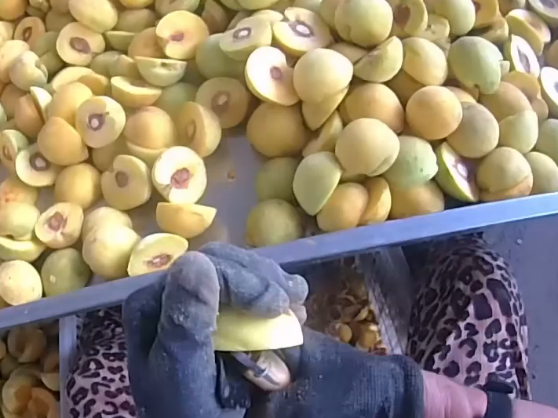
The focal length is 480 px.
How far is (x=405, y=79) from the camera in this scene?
50.0cm

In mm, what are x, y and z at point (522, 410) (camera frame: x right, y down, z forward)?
(172, 119, 276)

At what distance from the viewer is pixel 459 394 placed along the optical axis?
284mm

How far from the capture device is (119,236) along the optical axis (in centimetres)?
48.8

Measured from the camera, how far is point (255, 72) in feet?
1.623

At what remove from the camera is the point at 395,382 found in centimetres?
28.4

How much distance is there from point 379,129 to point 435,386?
25.2 centimetres

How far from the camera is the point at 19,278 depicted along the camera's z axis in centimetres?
47.8

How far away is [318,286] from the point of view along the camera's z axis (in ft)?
2.886

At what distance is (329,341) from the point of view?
30.0 centimetres

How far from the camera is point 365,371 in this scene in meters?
0.286

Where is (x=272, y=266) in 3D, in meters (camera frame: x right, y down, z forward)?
(-0.004, 0.031, 0.262)

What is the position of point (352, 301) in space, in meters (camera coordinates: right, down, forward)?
(0.131, 0.158, 0.838)
